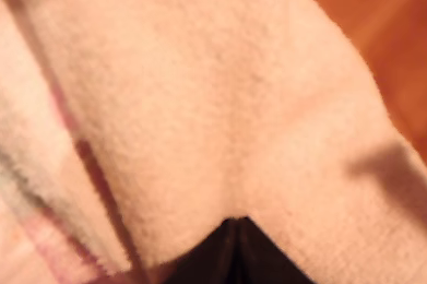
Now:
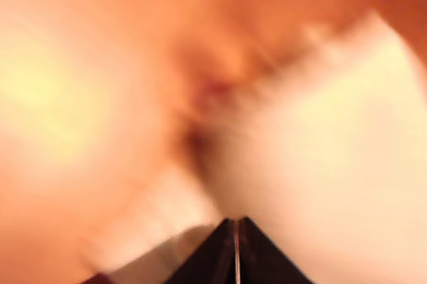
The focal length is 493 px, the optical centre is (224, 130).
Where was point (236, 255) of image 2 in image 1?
on the gripper
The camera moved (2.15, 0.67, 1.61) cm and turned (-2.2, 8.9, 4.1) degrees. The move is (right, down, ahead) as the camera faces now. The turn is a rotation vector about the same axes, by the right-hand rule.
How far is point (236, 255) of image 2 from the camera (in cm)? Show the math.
Same point in image 1: it moves with the camera, so can't triangulate
Depth by eye ≈ 11.5 cm
